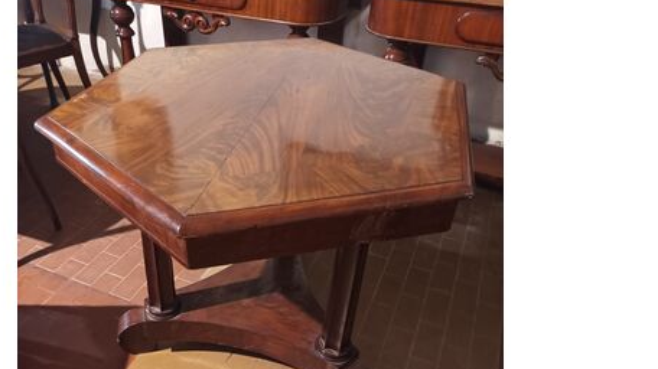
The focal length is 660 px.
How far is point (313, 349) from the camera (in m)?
1.687
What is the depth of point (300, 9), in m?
2.165
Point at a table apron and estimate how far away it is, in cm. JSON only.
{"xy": [251, 7], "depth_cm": 224.7}
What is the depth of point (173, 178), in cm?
117.8
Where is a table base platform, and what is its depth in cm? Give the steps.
Position in the image: (260, 317)
Endpoints: (130, 309), (349, 332)
Size in pixels = √((349 - 130)² + (332 - 309)²) = 220 px
Physical size ≈ 58.7 cm
Depth = focal length · physical size / size in pixels = 660 · 58.7 / 220 = 176.1 cm
